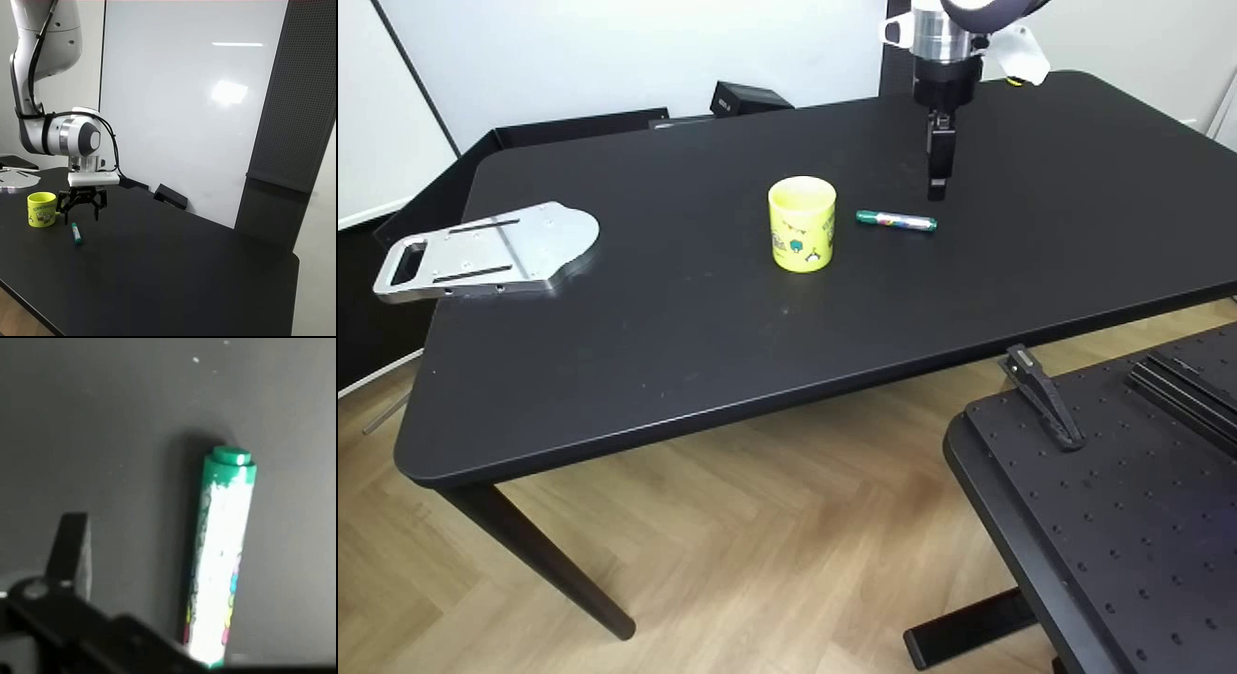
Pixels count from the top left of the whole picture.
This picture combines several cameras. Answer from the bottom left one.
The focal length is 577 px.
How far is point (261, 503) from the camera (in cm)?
23.7
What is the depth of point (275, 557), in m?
0.244
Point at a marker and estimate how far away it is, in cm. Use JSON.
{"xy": [219, 554], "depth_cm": 22.2}
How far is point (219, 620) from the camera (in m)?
0.231
